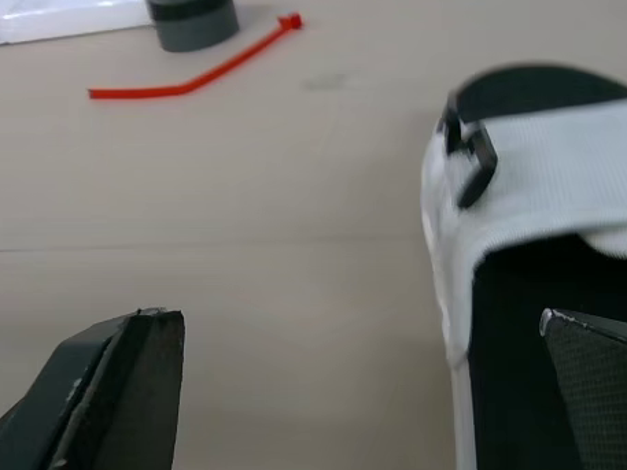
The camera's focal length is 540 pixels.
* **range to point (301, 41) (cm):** 39.7
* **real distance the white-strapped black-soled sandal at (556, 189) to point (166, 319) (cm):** 10.7
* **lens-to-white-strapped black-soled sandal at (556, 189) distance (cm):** 14.2
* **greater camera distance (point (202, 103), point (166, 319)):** point (202, 103)
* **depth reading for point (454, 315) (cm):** 14.6
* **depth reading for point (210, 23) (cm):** 40.0
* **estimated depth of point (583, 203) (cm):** 14.2
